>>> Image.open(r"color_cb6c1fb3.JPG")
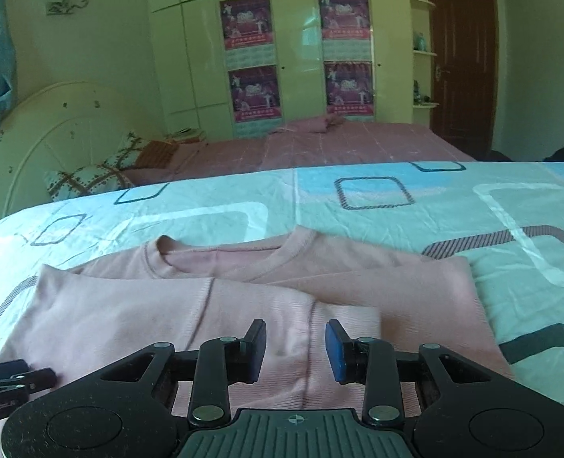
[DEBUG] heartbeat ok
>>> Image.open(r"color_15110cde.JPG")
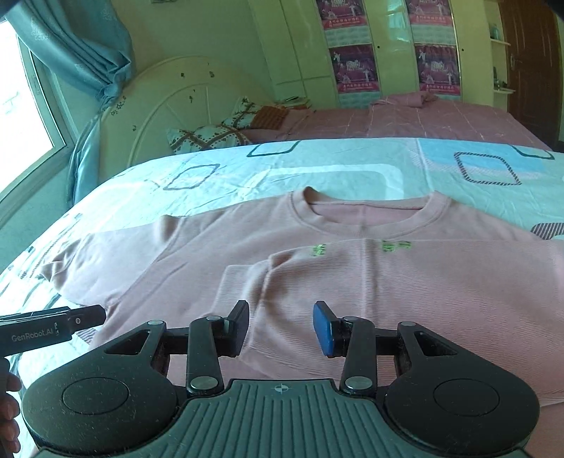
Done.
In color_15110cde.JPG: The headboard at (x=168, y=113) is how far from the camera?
118.3cm
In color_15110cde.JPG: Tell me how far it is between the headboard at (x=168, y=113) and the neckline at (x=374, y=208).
130.0cm
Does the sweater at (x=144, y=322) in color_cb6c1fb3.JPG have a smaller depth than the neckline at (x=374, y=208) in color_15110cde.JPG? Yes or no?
Yes
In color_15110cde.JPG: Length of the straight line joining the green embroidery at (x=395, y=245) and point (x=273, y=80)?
251.7cm
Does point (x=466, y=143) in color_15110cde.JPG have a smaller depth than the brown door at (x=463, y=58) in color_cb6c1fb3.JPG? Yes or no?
Yes
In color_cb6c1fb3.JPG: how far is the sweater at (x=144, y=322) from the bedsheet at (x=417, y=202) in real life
36.6cm
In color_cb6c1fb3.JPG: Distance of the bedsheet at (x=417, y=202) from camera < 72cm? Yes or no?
Yes
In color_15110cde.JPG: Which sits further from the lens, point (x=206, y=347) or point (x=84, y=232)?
Point (x=84, y=232)
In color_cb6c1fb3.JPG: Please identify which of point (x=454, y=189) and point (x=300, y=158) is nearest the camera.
Point (x=454, y=189)
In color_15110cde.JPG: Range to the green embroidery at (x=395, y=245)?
23.8cm
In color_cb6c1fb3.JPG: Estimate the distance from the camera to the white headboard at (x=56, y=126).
107.6cm
